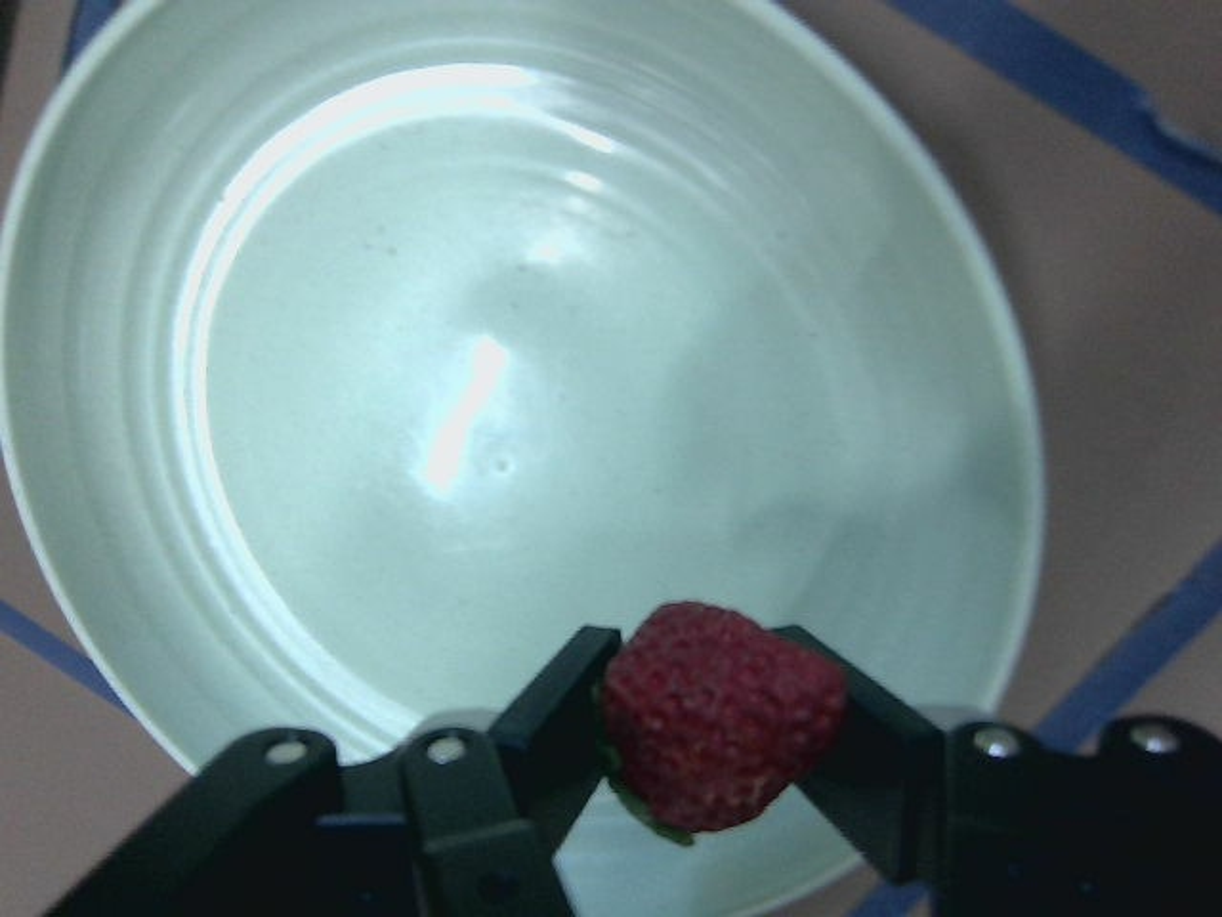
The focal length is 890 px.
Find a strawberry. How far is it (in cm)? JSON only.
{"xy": [722, 711], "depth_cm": 11.6}
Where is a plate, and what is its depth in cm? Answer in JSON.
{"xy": [447, 335], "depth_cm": 17.7}
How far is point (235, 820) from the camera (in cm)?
9.3
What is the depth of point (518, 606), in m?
0.194
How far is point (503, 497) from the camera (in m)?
0.186
